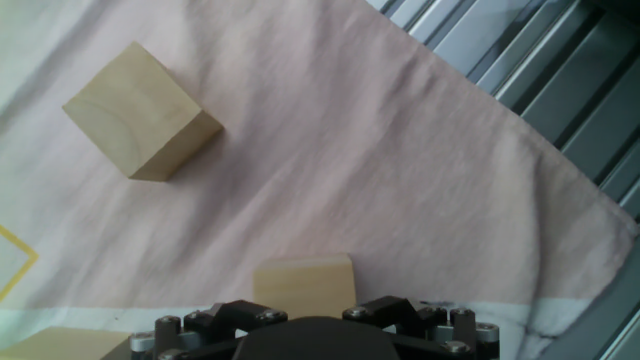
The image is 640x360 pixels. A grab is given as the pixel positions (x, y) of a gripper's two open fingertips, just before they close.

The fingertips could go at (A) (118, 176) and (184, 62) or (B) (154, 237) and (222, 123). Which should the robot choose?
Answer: A

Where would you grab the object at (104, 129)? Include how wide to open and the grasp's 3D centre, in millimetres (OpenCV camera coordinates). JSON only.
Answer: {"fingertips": [[104, 162], [196, 74]], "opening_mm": 83, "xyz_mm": [-113, -38, 299]}

